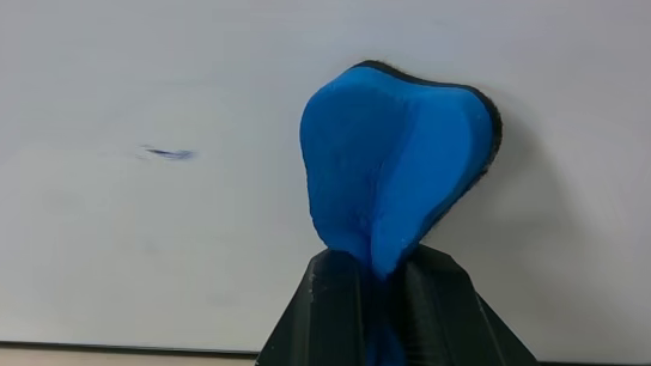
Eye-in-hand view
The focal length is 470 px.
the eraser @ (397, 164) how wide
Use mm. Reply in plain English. The eraser @ (397, 164) has a width of 35mm.
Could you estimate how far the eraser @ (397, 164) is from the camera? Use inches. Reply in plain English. The distance between the lens and the eraser @ (397, 164) is 3.4in.
